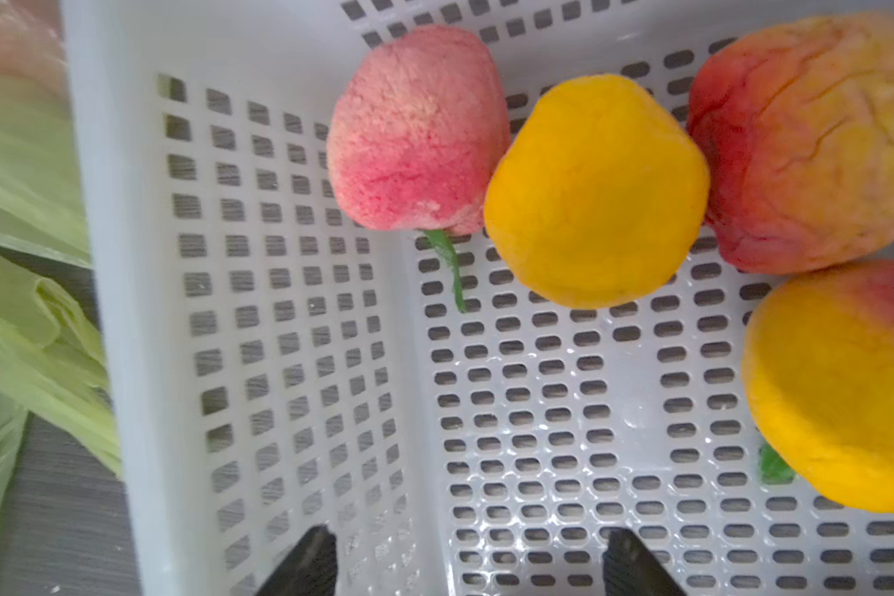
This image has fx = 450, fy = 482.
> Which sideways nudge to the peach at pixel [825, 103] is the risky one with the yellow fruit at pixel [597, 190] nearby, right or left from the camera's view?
left
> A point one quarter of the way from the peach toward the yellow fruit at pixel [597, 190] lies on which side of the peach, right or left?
left
